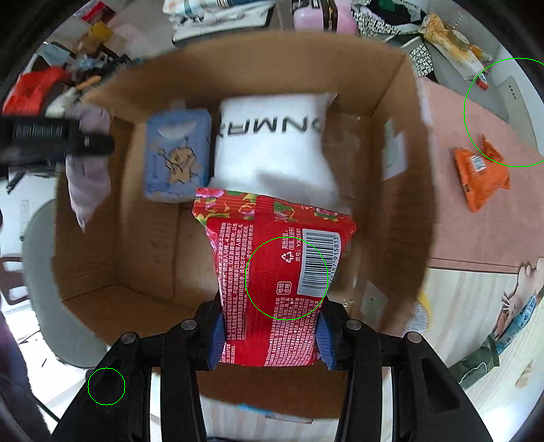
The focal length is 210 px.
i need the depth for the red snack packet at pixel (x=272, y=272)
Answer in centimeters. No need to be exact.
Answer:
The depth is 9 centimetres.
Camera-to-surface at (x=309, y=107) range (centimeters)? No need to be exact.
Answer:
Roughly 13 centimetres from the viewpoint.
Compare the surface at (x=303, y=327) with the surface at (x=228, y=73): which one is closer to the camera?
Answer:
The surface at (x=303, y=327) is in front.
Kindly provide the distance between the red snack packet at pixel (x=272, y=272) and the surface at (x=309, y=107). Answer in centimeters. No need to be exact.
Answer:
12 centimetres
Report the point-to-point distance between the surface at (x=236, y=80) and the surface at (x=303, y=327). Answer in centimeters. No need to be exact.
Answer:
Approximately 19 centimetres.
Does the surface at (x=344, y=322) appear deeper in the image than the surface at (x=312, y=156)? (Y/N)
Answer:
N.
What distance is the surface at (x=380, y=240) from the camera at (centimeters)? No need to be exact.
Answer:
About 15 centimetres from the camera.
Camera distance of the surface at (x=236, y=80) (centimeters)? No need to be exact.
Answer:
The depth is 15 centimetres.
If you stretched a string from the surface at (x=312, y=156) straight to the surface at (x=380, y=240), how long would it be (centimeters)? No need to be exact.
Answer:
roughly 8 centimetres
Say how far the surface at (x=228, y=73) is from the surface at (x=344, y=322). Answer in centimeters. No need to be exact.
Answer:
Roughly 19 centimetres in a straight line.
